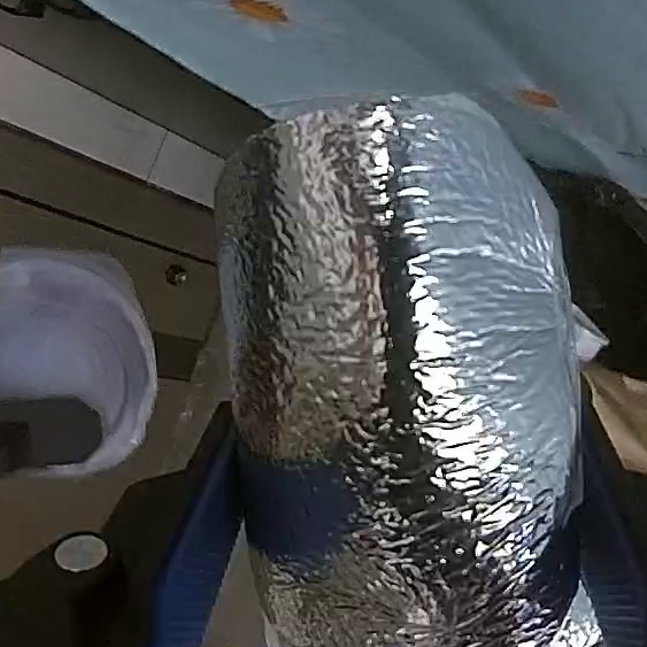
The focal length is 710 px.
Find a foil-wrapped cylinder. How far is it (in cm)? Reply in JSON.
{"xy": [395, 300], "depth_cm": 8.4}
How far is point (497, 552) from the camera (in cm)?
8.5
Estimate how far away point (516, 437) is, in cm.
8.7
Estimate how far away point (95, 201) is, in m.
0.856
